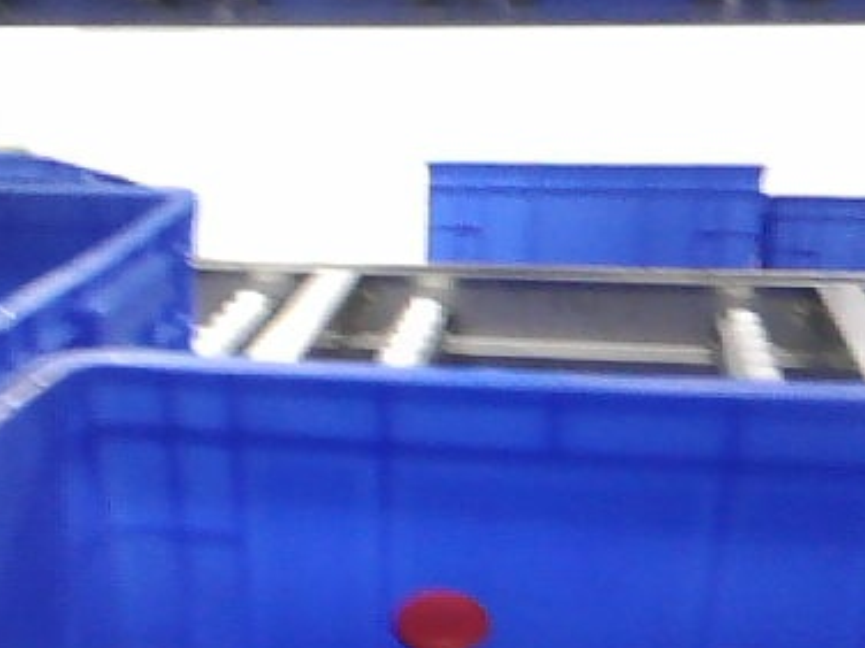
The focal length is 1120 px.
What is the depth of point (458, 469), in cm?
44.7
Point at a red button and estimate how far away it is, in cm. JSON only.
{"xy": [438, 623], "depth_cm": 42.5}
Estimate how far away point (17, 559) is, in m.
0.425
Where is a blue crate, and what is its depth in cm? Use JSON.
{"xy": [493, 210], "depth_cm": 119.1}
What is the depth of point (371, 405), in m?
0.442
